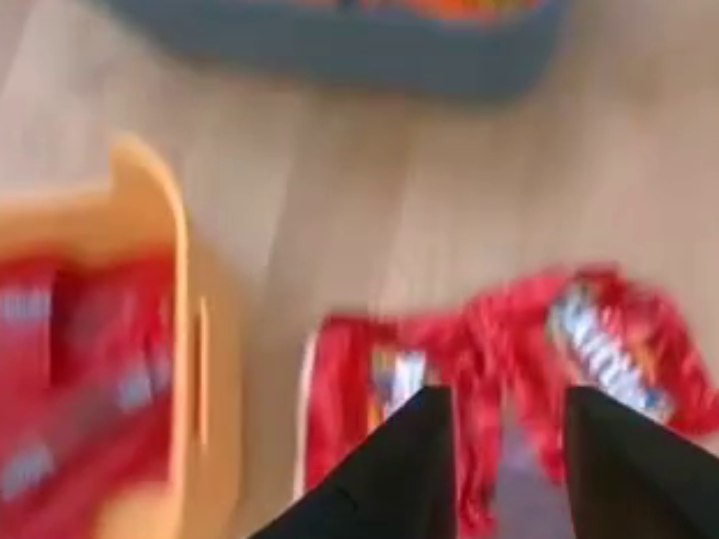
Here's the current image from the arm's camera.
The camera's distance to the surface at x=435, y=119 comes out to 307 mm.
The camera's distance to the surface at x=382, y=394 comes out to 267 mm.
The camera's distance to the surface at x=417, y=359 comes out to 269 mm.
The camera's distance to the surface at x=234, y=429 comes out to 264 mm.
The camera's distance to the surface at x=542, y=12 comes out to 232 mm.
